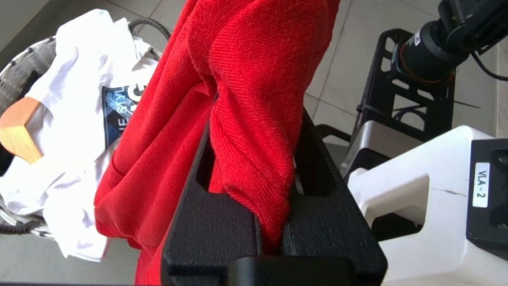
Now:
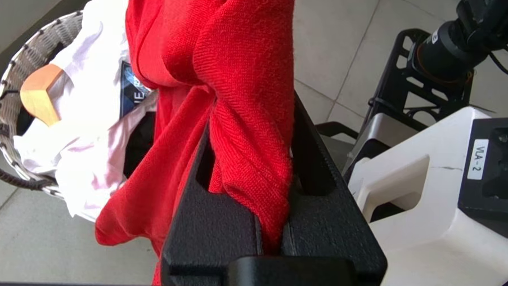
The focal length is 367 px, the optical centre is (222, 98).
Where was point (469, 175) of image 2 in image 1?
[474, 203]
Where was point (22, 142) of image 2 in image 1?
[3, 183]
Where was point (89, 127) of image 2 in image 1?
[75, 161]
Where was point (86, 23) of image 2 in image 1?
[60, 50]
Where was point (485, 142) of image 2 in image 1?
[486, 165]
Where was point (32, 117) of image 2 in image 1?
[12, 155]
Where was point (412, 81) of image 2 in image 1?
[398, 84]
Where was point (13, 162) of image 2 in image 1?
out of view
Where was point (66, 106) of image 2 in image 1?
[47, 140]
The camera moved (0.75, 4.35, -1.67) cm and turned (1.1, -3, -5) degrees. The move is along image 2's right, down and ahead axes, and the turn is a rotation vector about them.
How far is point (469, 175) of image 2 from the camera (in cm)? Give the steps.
In image 1: (474, 203)
Lens distortion: small
Without the rotation = (474, 203) rotated by (-1.1, 3, 5) degrees = (494, 238)
Shift in y = 238 − 175 = 63 px
Pixels from centre = 238 − 98 = 140 px
Depth = (focal length × move down − pixels from centre × move ahead) / shift = (367 × 4.35 − 140 × (-1.67)) / 63 = (1596.45 − (-233.8)) / 63 = 1830.25 / 63 = 29.1 cm
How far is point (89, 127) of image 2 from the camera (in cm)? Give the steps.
In image 1: (75, 161)
Lens distortion: small
Without the rotation = (75, 161) rotated by (-1.1, 3, 5) degrees = (91, 155)
Shift in y = 155 − 127 = 28 px
Pixels from centre = 155 − 98 = 57 px
Depth = (focal length × move down − pixels from centre × move ahead) / shift = (367 × 4.35 − 57 × (-1.67)) / 28 = (1596.45 − (-95.19)) / 28 = 1691.64 / 28 = 60.4 cm
